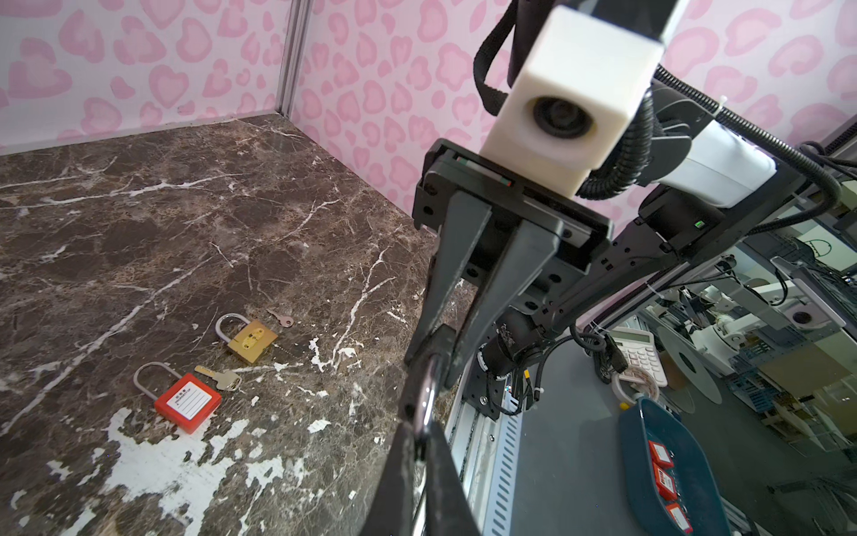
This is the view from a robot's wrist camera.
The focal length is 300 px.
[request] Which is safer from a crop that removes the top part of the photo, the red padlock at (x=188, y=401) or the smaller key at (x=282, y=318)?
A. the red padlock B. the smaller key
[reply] A.
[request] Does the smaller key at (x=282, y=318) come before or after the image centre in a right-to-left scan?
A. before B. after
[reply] B.
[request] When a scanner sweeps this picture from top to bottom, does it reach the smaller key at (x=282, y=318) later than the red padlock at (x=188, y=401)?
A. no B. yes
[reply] A.
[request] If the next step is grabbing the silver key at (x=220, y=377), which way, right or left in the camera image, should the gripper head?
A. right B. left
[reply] B.
